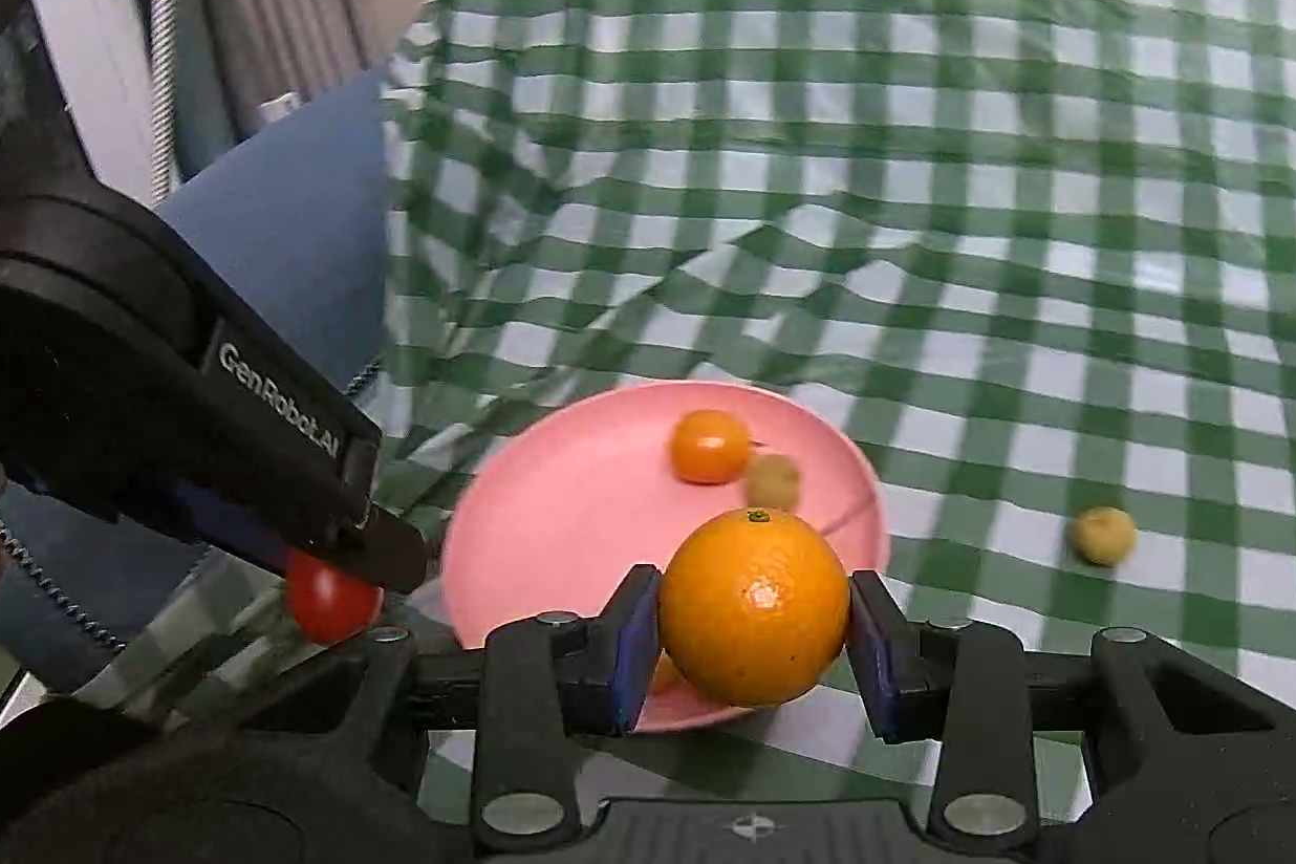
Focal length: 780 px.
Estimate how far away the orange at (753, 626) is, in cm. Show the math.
Physical size ≈ 3.4 cm
Edges: (753, 509), (753, 705)
Size in the image = 705 − 509 = 196 px
Distance from the camera = focal length × physical size / size in the image = 780 × 3.4 / 196 = 13.5 cm
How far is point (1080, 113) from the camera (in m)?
0.504
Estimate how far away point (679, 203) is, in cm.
56.9
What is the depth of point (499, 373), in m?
0.465
